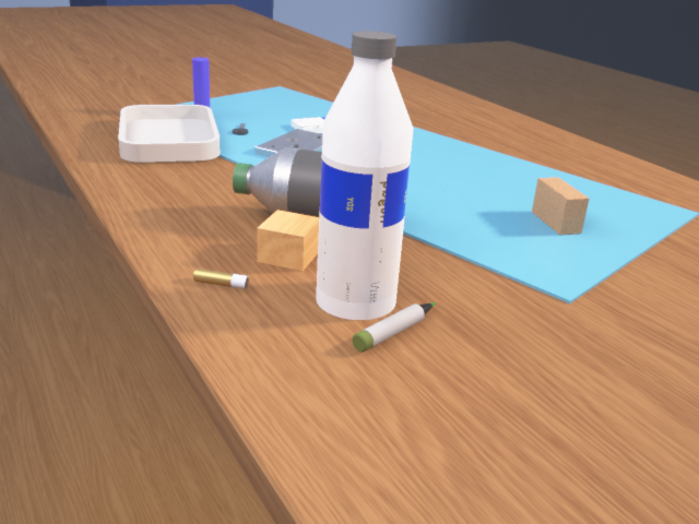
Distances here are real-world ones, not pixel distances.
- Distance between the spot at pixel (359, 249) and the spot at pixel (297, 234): 3.8 in
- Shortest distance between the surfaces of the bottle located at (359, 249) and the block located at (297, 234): 1.2 in
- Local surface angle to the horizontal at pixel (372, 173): 90 degrees
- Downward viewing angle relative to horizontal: 27 degrees
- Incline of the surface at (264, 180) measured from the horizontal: 72 degrees
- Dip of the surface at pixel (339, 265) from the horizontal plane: 90 degrees
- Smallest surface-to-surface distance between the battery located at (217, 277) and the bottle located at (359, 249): 2.2 in
